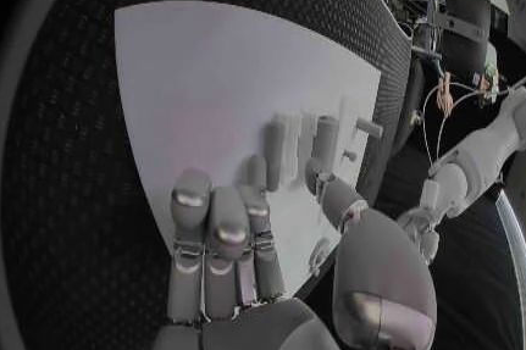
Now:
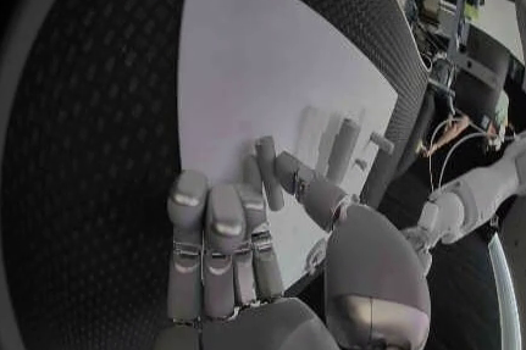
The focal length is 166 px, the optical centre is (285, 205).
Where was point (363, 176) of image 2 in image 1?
[353, 167]
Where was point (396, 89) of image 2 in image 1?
[378, 67]
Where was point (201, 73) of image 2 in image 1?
[154, 121]
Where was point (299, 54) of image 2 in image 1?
[256, 63]
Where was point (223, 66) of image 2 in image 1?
[174, 105]
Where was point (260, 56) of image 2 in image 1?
[212, 81]
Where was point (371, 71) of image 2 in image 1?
[346, 56]
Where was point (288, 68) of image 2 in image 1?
[247, 82]
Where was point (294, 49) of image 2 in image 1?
[250, 60]
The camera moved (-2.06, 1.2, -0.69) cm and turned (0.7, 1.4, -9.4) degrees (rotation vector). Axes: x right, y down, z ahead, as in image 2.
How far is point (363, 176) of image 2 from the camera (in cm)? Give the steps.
Same point in image 1: (353, 167)
Lens distortion: too large to triangulate
Estimated depth ≈ 34.6 cm
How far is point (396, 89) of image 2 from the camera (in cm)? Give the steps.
Same point in image 1: (378, 67)
Lens distortion: too large to triangulate
Estimated depth ≈ 26.7 cm
